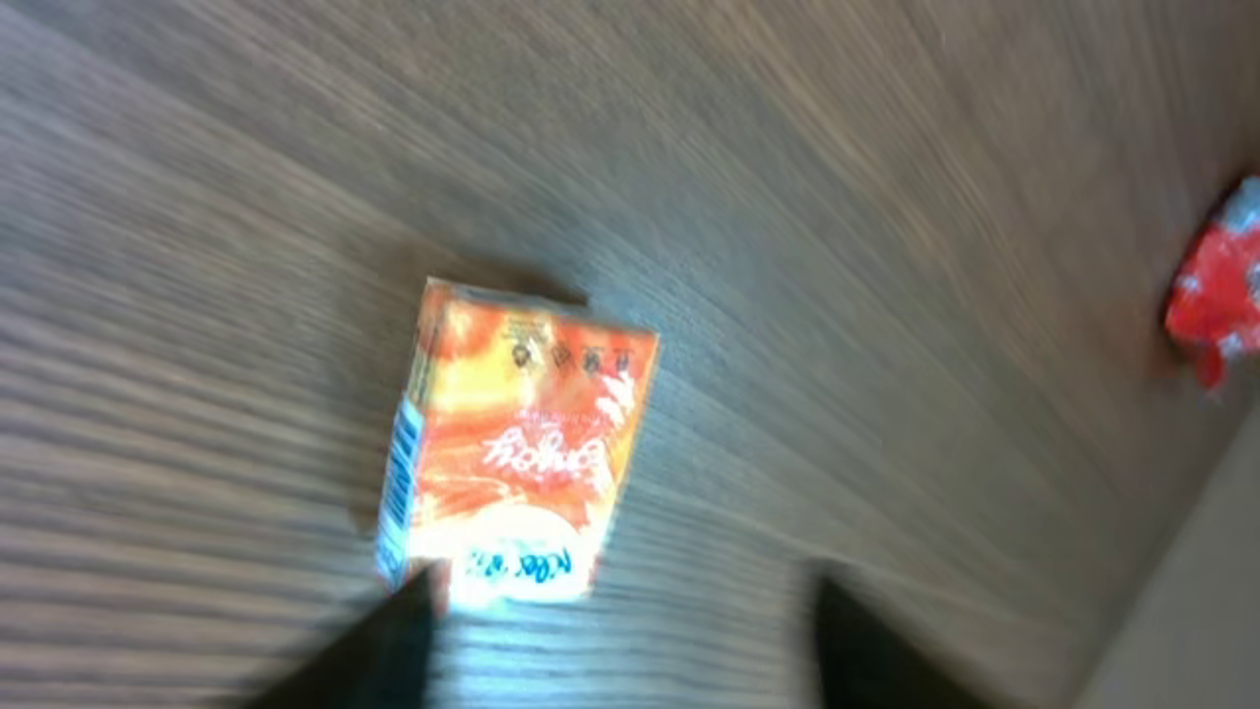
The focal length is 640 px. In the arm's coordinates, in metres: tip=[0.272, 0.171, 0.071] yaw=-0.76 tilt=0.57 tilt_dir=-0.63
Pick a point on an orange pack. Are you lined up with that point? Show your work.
Orange pack: at (522, 404)
Spot straight below the gripper: (490, 441)
Error right in the image ≈ 0.008 m
Error up in the image ≈ 0.008 m
Image right, in the arm's axes = (cos(yaw), sin(yaw)) = (cos(-0.76), sin(-0.76)) = (0.725, -0.689)
Image up, in the arm's axes = (-sin(yaw), cos(yaw)) = (0.689, 0.725)
Move = error right × image right + error up × image up = 0.008 × (0.725, -0.689) + 0.008 × (0.689, 0.725) = (0.011, 0.000) m
Target = tip + move = (0.272, 0.171) + (0.011, 0.000) = (0.283, 0.171) m
Length of the move = √(0.011² + 0.000²) = 0.011 m
Lined up (within 0.02 m)? 0.011 < 0.02, so yes
